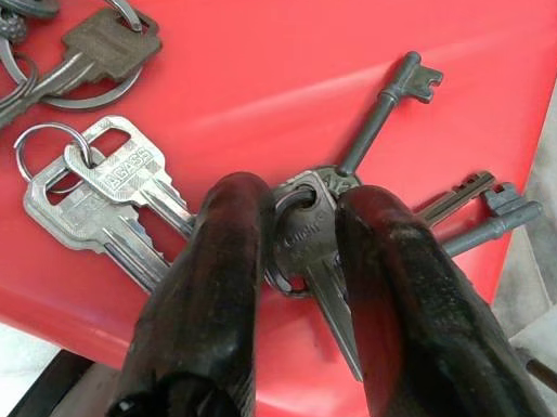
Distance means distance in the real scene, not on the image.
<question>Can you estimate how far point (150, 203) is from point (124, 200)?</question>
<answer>0.2 in</answer>
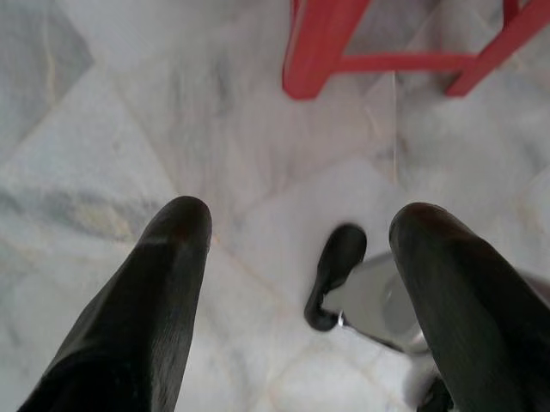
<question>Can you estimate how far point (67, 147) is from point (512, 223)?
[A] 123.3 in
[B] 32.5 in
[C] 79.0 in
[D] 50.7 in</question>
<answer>B</answer>
